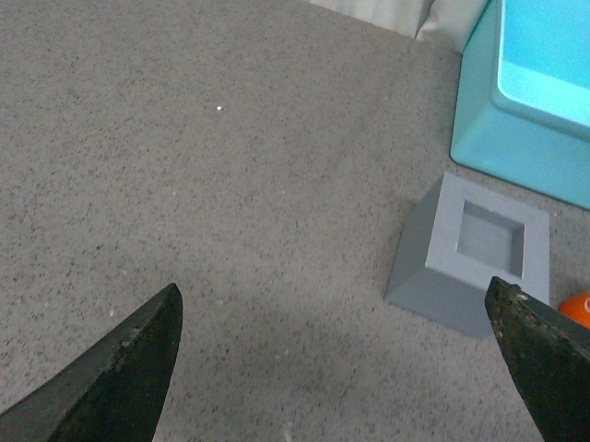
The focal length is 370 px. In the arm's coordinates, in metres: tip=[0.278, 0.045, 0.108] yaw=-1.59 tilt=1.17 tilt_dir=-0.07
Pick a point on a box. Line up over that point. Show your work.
Box: pixel (521, 131)
Where the gripper would land: (266, 417)
Offset right in the image ≈ 0.217 m
Offset up in the image ≈ 0.230 m
Image right, in the arm's axes = (cos(yaw), sin(yaw)) = (cos(-1.59), sin(-1.59)) = (-0.019, -1.000)
Image up, in the arm's axes = (-sin(yaw), cos(yaw)) = (1.000, -0.019)
Move = offset right × image right + offset up × image up = 0.217 × (-0.019, -1.000) + 0.230 × (1.000, -0.019) = (0.226, -0.221) m
New position = tip + move = (0.278, 0.045) + (0.226, -0.221) = (0.504, -0.176) m
Distance to move = √(0.226² + (-0.221)²) = 0.316 m
Lined up before the move (within 0.02 m)? 0.316 ≥ 0.02, so no
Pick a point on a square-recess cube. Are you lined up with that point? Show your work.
Square-recess cube: pixel (467, 234)
Where the gripper would land: (266, 417)
Offset right in the image ≈ 0.141 m
Offset up in the image ≈ 0.119 m
Image right, in the arm's axes = (cos(yaw), sin(yaw)) = (cos(-1.59), sin(-1.59)) = (-0.019, -1.000)
Image up, in the arm's axes = (-sin(yaw), cos(yaw)) = (1.000, -0.019)
Move = offset right × image right + offset up × image up = 0.141 × (-0.019, -1.000) + 0.119 × (1.000, -0.019) = (0.116, -0.143) m
New position = tip + move = (0.278, 0.045) + (0.116, -0.143) = (0.394, -0.098) m
Distance to move = √(0.116² + (-0.143)²) = 0.184 m
Lined up (within 0.02 m)? 0.184 ≥ 0.02, so no
